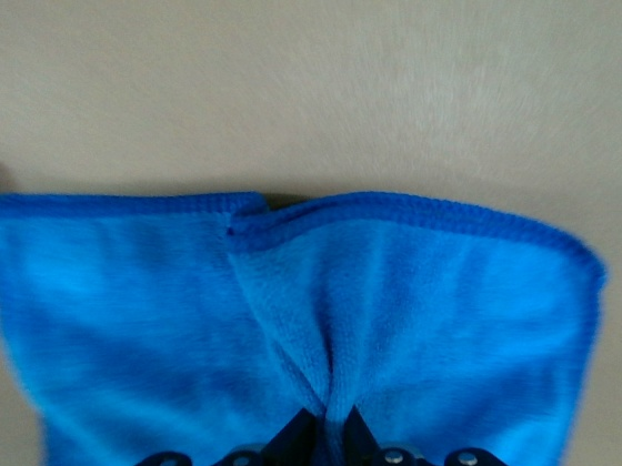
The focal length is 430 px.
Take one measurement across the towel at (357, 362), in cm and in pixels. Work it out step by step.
Actual span ≈ 23.0 cm
Edge pixels: (12, 362), (588, 362)
Span in the image = 588 − 12 = 576 px
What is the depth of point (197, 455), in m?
0.175
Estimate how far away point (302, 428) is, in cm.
13.6
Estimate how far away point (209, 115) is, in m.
0.154
